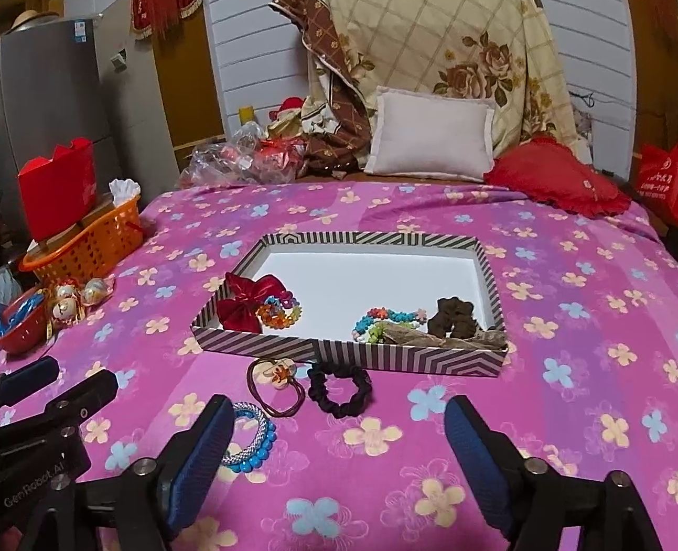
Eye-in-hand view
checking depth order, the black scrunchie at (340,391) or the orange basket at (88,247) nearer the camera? The black scrunchie.
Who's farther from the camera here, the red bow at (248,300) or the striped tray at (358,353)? The red bow.
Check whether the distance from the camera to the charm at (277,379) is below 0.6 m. Yes.
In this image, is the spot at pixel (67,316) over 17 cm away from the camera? Yes.
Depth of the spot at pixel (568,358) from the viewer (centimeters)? 27.7 cm.
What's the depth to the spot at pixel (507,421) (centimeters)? 23.1 cm.
